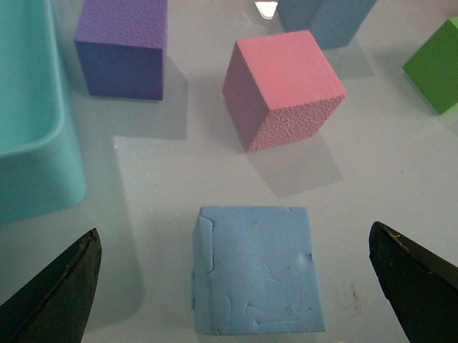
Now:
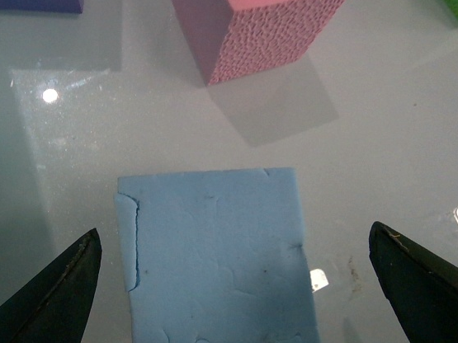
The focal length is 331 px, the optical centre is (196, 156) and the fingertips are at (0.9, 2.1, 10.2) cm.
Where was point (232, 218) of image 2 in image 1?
[269, 235]
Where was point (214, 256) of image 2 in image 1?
[258, 256]
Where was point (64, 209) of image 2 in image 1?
[146, 234]
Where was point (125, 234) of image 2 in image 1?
[206, 240]
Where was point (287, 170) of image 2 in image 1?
[303, 208]
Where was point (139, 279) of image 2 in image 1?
[214, 266]
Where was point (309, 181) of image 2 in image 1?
[321, 224]
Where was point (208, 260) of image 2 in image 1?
[254, 258]
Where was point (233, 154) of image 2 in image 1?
[265, 201]
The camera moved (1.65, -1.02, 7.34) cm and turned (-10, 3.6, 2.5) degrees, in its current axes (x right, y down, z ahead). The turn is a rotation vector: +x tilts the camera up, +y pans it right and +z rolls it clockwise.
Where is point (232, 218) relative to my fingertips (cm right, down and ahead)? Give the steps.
In image 1: (269, 235)
Lens distortion: small
With the camera's turn undone = (269, 235) rotated by (10, -3.6, -2.5) degrees = (248, 173)
Disparity in y = 173 - 218 = -45 px
Pixels from centre = 173 - 156 = 17 px
Depth = (focal length * move down - pixels from centre * move ahead) / disparity = (331 * (-1.02) - 17 * 7.34) / (-45) = (-337.62 - 124.78) / (-45) = -462.4 / (-45) = 10.3 cm
Right of the camera = (x - centre x) * depth / focal length = (232 - 196) * 10.3 / 331 = 1.1 cm
Down from the camera = (y - centre y) * depth / focal length = (218 - 156) * 10.3 / 331 = 1.9 cm
From the fingertips = (right, down, depth) - fingertips = (1.1, 1.9, 10.3) - (0.9, 2.1, 10.2) = (0.2, -0.2, 0.1) cm
Between the fingers? yes
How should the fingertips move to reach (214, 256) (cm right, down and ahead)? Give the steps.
In image 1: (258, 256)
Lens distortion: small
With the camera's turn undone = (258, 256) rotated by (10, -3.6, -2.5) degrees = (238, 193)
Disparity in y = 193 - 256 = -63 px
Pixels from centre = 193 - 156 = 37 px
Depth = (focal length * move down - pixels from centre * move ahead) / disparity = (331 * (-1.02) - 37 * 7.34) / (-63) = (-337.62 - 271.58) / (-63) = -609.2 / (-63) = 9.7 cm
Right of the camera = (x - centre x) * depth / focal length = (214 - 196) * 9.7 / 331 = 0.5 cm
Down from the camera = (y - centre y) * depth / focal length = (256 - 156) * 9.7 / 331 = 2.9 cm
From the fingertips = (right, down, depth) - fingertips = (0.5, 2.9, 9.7) - (0.9, 2.1, 10.2) = (-0.4, 0.8, -0.5) cm
Between the fingers? yes
